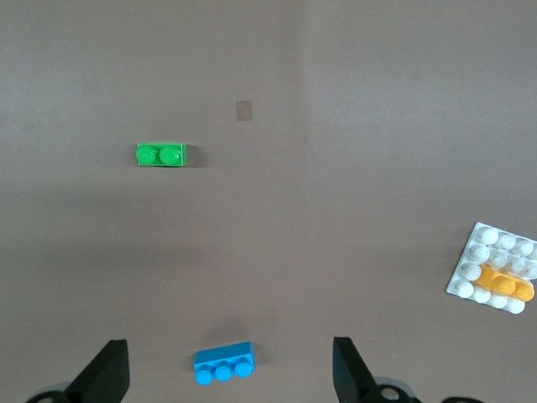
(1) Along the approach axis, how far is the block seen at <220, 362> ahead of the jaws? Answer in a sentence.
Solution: Measured along the approach axis, the fingertips are short of the block seen at <220, 362> by 36.7 cm.
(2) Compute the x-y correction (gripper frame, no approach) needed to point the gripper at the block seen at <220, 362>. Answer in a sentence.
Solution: To line the gripper up with the block seen at <220, 362> in its own frame, it should move 4.4 cm left and 20.6 cm down.
